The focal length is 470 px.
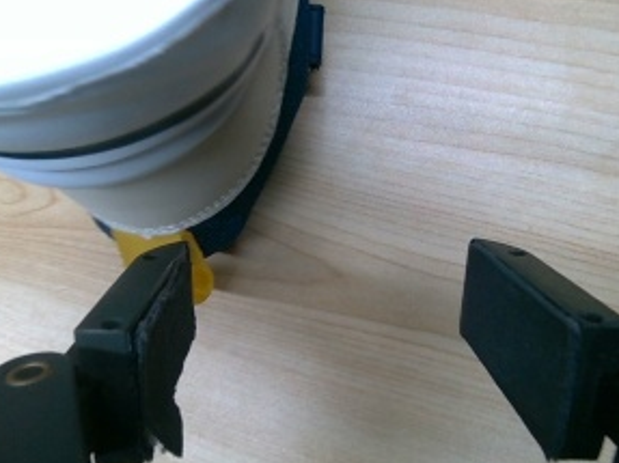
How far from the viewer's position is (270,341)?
0.16m

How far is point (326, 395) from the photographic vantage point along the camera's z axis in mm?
158

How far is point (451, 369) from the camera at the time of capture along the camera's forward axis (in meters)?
0.15

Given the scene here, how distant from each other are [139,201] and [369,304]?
0.09 meters

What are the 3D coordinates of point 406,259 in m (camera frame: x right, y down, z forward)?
(0.033, 0.010, 0.163)

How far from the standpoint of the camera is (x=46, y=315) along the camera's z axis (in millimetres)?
173

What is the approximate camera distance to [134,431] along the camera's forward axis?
6.8cm

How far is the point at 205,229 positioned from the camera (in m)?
0.13

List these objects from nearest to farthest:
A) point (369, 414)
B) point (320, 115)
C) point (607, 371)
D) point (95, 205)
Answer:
1. point (607, 371)
2. point (95, 205)
3. point (369, 414)
4. point (320, 115)

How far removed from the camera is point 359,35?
18.1 centimetres

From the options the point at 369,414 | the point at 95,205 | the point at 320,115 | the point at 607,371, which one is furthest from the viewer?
the point at 320,115

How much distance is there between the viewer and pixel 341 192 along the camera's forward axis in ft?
0.56

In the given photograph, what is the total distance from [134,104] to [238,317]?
0.11m

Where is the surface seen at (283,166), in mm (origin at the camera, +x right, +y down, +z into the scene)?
(-10, -24, 174)

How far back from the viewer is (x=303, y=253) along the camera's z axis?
0.17 meters

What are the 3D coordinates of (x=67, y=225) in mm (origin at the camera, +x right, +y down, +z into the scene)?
(-94, -3, 179)

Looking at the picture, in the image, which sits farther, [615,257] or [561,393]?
[615,257]

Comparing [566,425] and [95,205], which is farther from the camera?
[95,205]

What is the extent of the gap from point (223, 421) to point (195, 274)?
6.3 cm

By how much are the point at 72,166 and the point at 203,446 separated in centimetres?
11.9

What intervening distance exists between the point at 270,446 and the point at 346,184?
9.5 centimetres

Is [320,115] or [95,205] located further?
[320,115]
